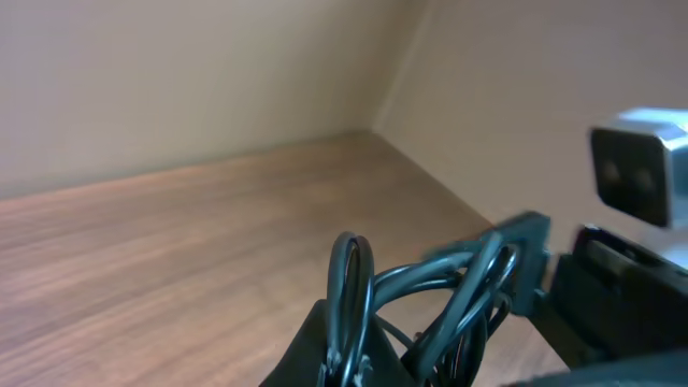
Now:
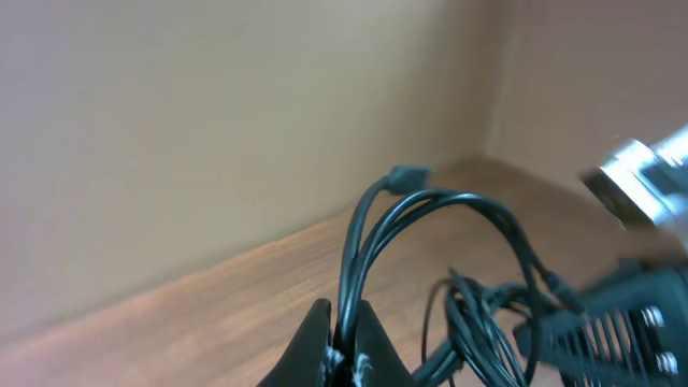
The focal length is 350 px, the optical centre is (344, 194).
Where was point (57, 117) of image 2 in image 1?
out of view
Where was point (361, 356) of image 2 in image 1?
on the gripper
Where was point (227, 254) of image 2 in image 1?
[40, 185]
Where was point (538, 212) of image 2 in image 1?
[409, 196]
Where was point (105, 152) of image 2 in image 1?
out of view
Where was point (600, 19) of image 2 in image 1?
[500, 31]
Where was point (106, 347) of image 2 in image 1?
out of view
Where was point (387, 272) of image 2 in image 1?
[254, 236]
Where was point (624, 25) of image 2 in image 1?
[516, 43]
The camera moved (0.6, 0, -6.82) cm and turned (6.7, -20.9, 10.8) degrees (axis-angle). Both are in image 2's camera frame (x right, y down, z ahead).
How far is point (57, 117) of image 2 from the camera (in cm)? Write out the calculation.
Same point in image 1: out of view, so can't triangulate
Estimated depth ≈ 46.2 cm
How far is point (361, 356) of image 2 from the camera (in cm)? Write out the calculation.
Same point in image 1: it moves with the camera, so can't triangulate
Estimated depth ≈ 6.4 cm
